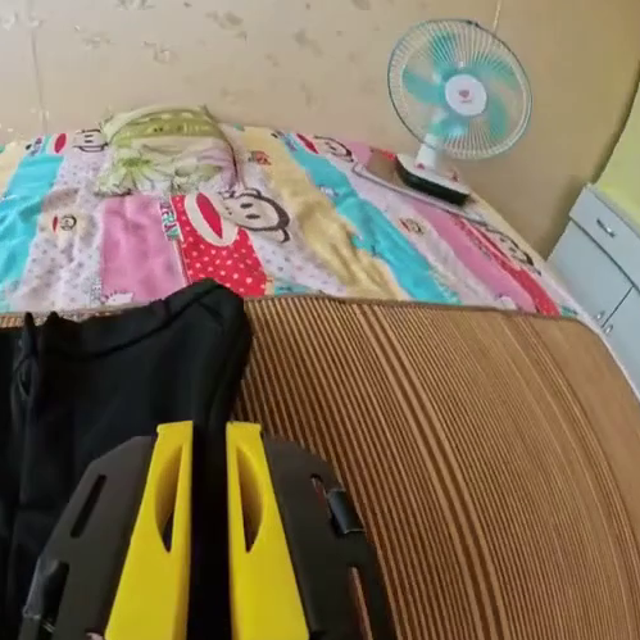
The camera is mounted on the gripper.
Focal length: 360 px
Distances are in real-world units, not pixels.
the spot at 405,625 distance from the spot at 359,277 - 43.0 centimeters
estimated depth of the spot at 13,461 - 17.8 centimeters
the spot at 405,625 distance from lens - 20.6 centimeters
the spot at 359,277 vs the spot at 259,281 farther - The spot at 359,277
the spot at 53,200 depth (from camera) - 50.6 centimeters
